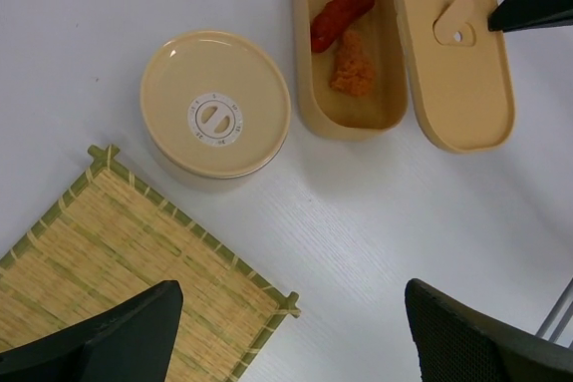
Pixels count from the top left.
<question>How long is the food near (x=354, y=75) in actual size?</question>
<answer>Based on the photo, the length of the food near (x=354, y=75) is estimated at 6cm.</answer>
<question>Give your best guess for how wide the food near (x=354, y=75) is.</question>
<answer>The real-world width of the food near (x=354, y=75) is close to 4cm.</answer>
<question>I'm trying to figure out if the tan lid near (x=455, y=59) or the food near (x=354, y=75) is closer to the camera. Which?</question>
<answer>Of the food near (x=354, y=75) and the tan lid near (x=455, y=59), the one nearer the lens is the tan lid.</answer>
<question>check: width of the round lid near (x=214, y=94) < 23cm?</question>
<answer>Yes</answer>
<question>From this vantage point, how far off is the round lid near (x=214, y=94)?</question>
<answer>The round lid near (x=214, y=94) has a depth from the camera of 30cm.</answer>
